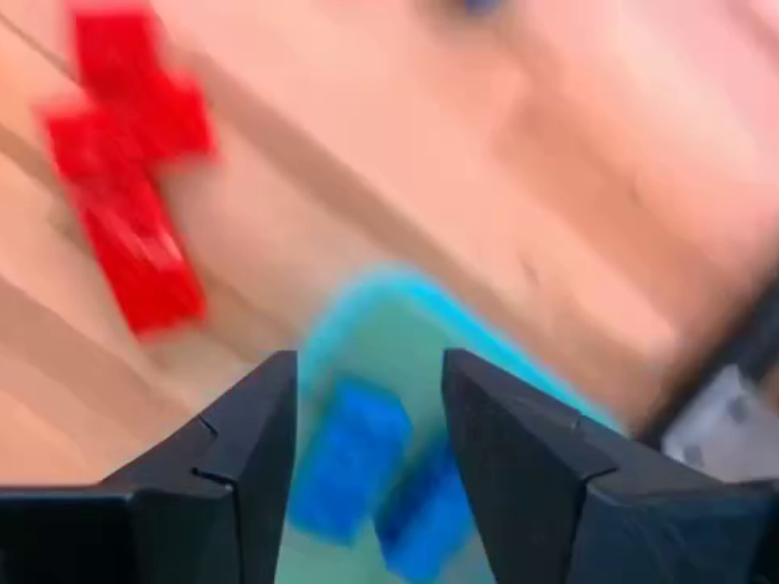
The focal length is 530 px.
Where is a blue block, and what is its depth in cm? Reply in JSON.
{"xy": [356, 451], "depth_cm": 23.6}
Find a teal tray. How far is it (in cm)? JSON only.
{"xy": [391, 323], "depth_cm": 24.5}
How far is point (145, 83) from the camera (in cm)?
20.7
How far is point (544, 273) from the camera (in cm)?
24.7
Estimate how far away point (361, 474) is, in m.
0.237
